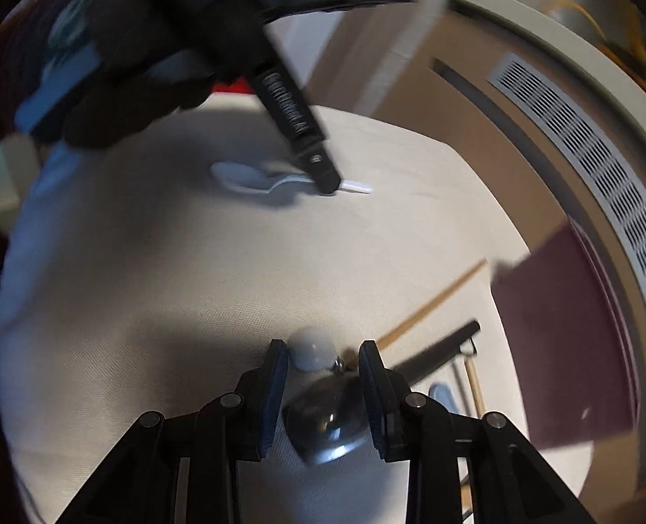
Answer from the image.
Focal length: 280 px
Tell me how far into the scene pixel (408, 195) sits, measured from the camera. 27.1 centimetres
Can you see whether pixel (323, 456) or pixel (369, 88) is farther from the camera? pixel (369, 88)
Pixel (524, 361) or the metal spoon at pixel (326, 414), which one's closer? the metal spoon at pixel (326, 414)
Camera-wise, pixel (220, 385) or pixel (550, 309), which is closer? pixel (220, 385)
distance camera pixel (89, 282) 10.6 centimetres
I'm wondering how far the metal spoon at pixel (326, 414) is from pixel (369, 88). 61.5 centimetres
